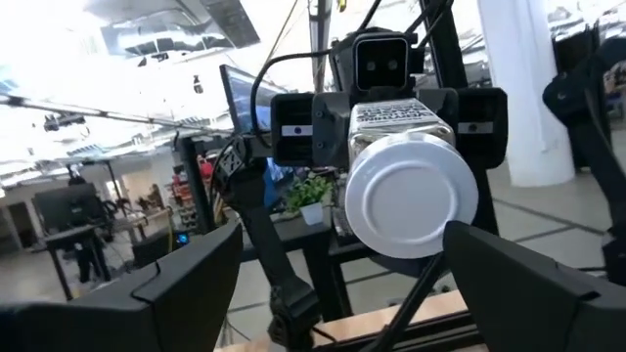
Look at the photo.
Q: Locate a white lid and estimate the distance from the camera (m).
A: (411, 199), 0.103 m
